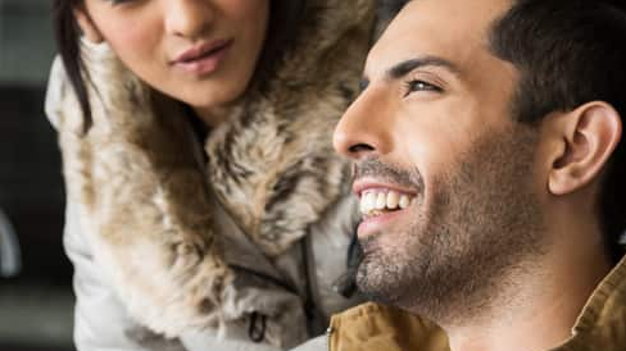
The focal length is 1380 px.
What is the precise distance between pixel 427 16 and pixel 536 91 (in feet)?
0.45

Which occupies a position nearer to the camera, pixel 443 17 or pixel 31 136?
pixel 443 17

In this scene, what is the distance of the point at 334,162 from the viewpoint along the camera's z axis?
160 centimetres

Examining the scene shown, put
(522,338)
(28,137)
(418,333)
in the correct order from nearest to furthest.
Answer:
(522,338) < (418,333) < (28,137)

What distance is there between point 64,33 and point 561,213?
2.25ft

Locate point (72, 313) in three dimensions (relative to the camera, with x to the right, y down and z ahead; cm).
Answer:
(-65, 37, 370)

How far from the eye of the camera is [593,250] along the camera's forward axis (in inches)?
48.7

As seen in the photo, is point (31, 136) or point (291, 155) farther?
point (31, 136)

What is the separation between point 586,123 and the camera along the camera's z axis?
122cm

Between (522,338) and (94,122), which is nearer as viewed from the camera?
(522,338)

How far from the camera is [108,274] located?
169cm

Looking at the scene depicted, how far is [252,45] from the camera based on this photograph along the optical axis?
1547 mm

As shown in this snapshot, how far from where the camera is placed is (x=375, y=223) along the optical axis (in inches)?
49.2

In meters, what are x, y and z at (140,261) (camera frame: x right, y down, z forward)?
(-0.21, 0.10, 1.64)

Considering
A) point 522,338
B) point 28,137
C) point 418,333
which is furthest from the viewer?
point 28,137

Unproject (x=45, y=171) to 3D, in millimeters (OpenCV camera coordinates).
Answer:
(-688, -12, 3544)

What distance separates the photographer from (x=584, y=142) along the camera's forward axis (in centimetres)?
122

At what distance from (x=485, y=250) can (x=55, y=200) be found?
8.19 ft

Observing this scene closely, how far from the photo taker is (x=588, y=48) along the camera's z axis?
124 centimetres

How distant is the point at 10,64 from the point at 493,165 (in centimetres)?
245

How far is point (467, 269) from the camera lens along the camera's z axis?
1224 mm

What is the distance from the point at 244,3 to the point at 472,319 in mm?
483

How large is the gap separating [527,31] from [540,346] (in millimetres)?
282
